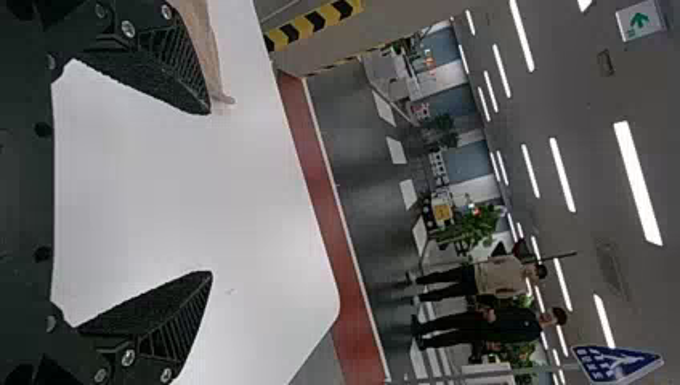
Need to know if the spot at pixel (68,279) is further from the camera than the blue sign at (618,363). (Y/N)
N
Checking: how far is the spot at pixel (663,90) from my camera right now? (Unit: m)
I'd say 2.666 m.
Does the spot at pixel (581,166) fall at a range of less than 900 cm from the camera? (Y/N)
Y
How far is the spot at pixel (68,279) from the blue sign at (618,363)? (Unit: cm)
It comes to 321.6 cm.
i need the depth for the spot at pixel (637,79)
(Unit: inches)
I'd say 115.4 in.
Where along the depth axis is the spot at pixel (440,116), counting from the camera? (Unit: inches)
Around 417.4 in.
